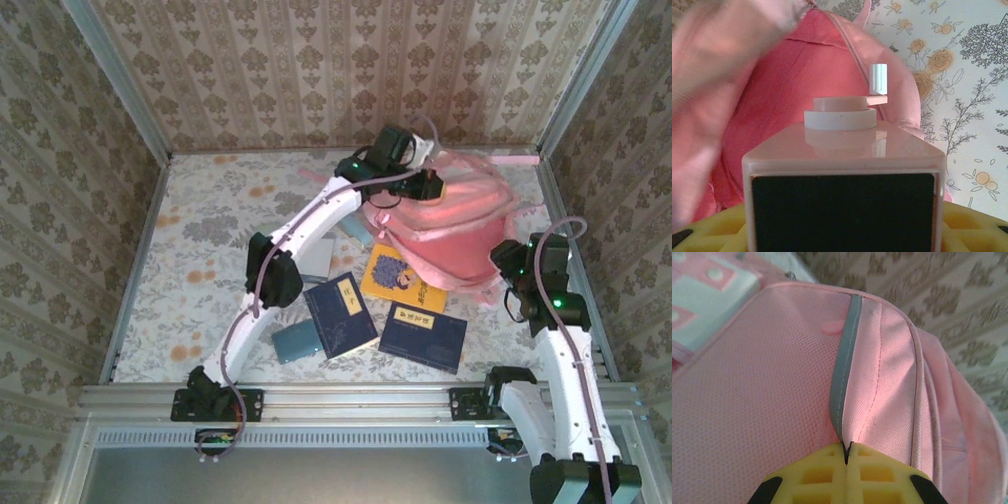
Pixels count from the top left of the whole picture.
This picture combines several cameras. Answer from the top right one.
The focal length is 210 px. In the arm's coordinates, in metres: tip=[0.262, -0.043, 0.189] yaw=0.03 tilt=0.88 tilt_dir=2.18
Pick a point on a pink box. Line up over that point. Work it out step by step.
Pink box: pixel (842, 157)
Going straight down, the gripper lands at: (927, 188)
Offset right in the image ≈ 0.026 m (as if seen from straight overhead; perspective puts the point's pixel left of the landing spot)
Offset up in the image ≈ 0.015 m
Image right, in the arm's axes = (cos(yaw), sin(yaw)) = (cos(0.03), sin(0.03)) = (1.000, 0.030)
Image up, in the arm's axes = (-sin(yaw), cos(yaw)) = (-0.030, 1.000)
Move = offset right × image right + offset up × image up = 0.026 × (1.000, 0.030) + 0.015 × (-0.030, 1.000) = (0.026, 0.016) m
Goal = tip + move = (0.262, -0.043) + (0.026, 0.016) = (0.288, -0.027) m
Distance to move = √(0.026² + 0.016²) = 0.031 m
Already lined up (within 0.02 m)? 0.031 ≥ 0.02, so no
